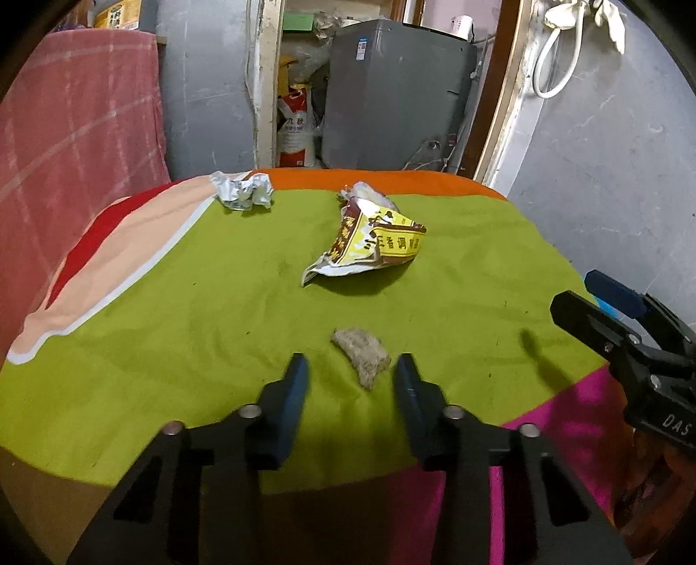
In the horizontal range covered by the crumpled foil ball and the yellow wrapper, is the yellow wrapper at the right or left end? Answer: right
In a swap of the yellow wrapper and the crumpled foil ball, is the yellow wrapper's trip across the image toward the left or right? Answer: left
